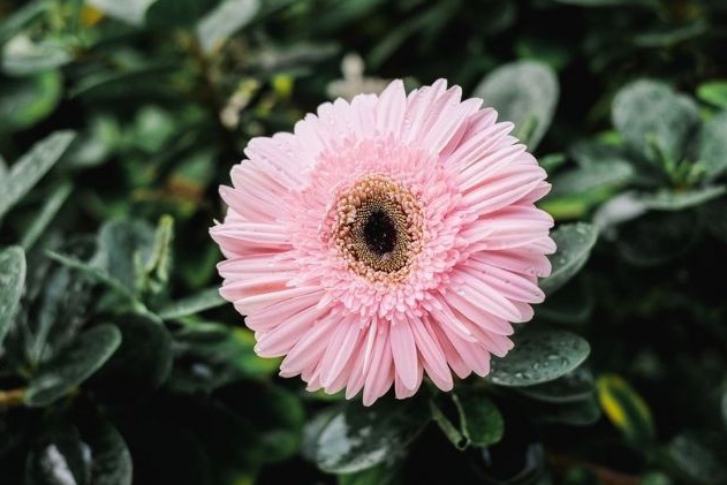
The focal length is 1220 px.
The distance from the camera to the spot at (181,434) minus the distance to the spot at (345,308) comes out to 6.5 cm.
The distance from the camera to the spot at (667,133) minus the distance to the pink gerbera daisy near (386,240) comes out to 5.7 cm.
The distance between the lens and the spot at (394,123) is 35.7 cm.
